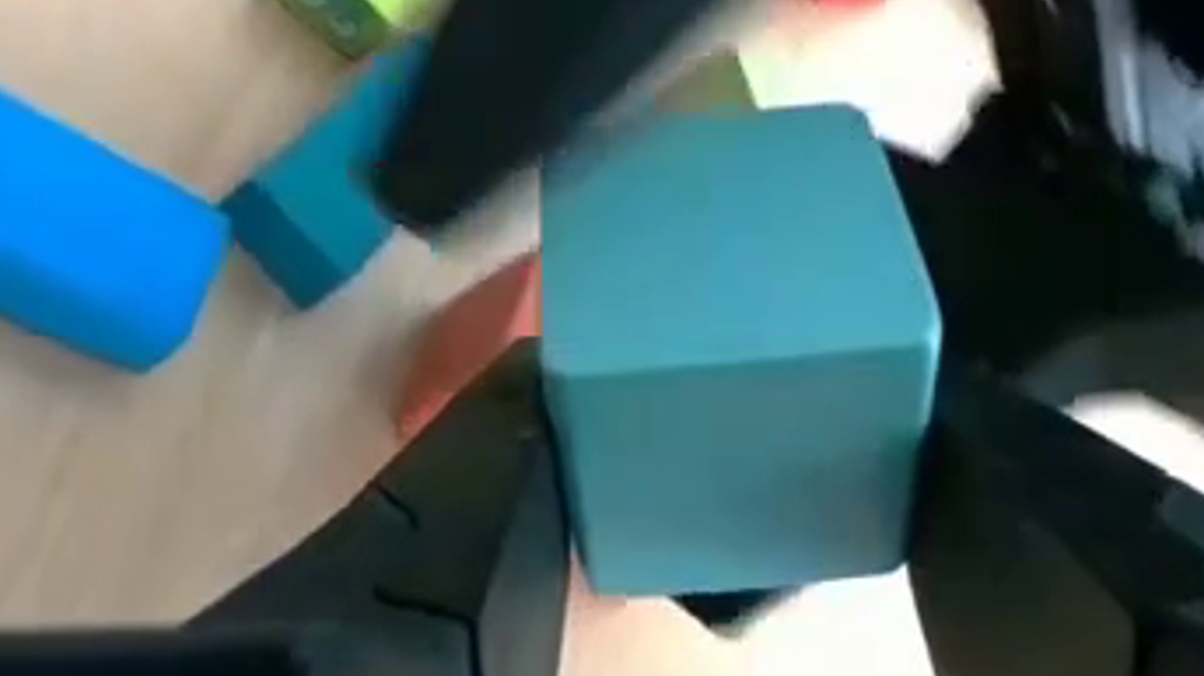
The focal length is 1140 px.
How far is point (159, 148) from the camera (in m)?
0.189
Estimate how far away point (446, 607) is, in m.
0.064
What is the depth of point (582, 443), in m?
0.087
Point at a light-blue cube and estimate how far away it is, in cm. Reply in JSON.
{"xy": [743, 316], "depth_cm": 8.5}
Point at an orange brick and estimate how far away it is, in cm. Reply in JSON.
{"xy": [509, 309], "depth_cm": 18.9}
